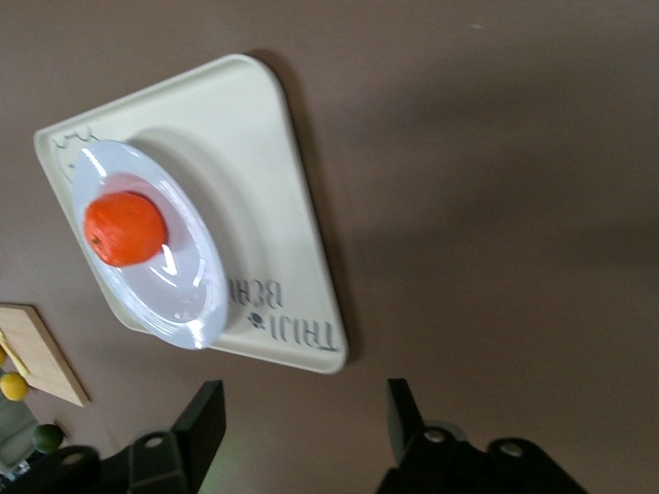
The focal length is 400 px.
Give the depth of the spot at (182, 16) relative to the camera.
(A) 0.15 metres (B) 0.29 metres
(B)

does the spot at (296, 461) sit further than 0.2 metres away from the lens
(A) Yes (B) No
(A)

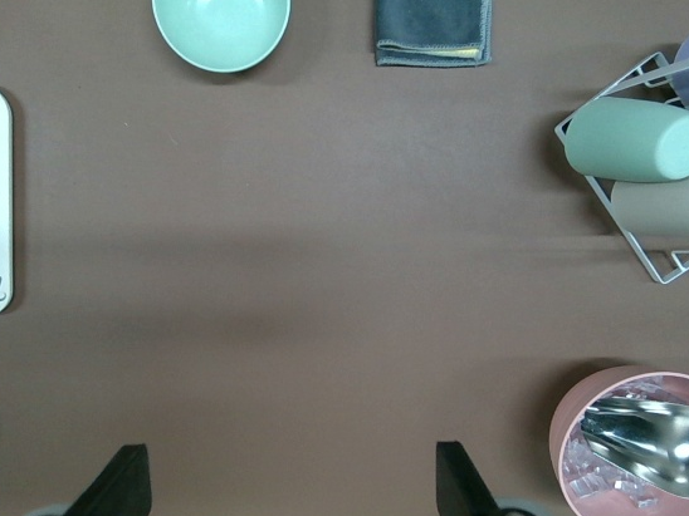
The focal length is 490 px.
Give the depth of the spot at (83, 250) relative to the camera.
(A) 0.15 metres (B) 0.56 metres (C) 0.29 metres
(B)

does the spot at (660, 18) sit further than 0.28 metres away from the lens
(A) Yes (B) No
(A)

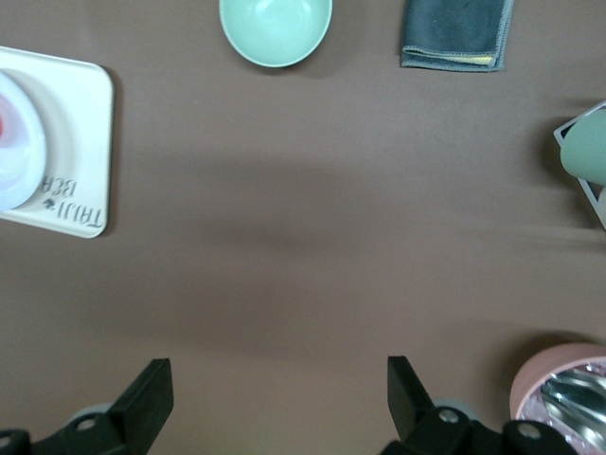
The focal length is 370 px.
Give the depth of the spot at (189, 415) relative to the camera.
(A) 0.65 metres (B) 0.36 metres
(A)

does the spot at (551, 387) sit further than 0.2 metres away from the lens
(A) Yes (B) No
(A)

